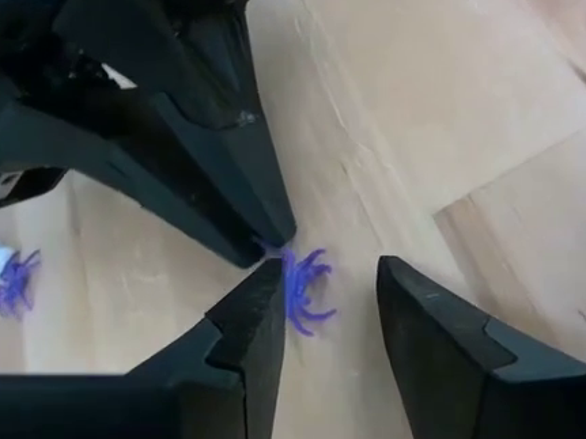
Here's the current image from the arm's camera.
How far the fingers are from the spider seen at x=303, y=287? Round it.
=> 2 cm
